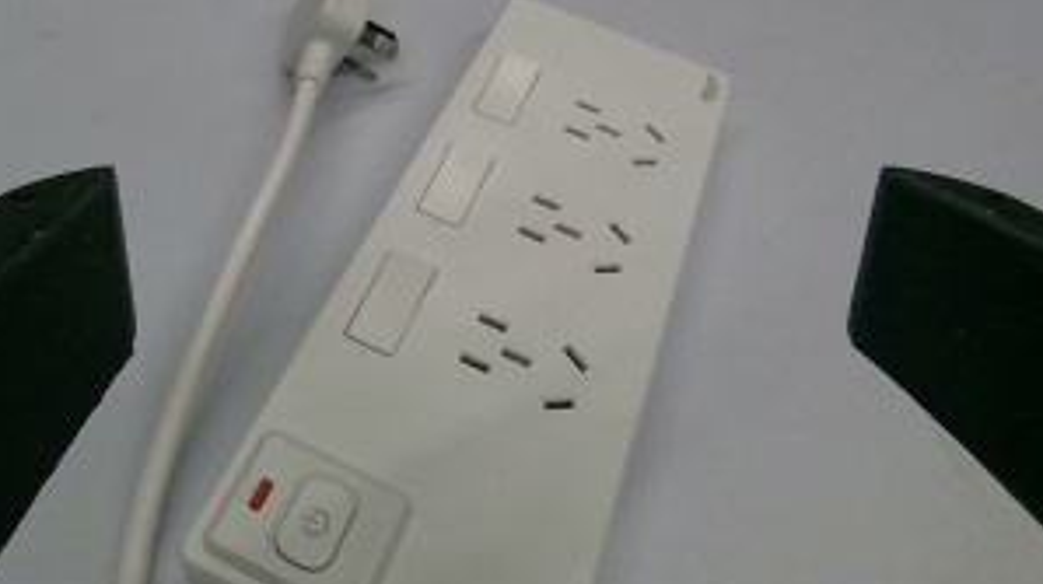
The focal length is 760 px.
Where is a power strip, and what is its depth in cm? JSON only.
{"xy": [418, 491], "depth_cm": 17.4}
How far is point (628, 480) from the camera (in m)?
0.206
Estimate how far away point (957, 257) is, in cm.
8.0
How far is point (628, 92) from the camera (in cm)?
25.8
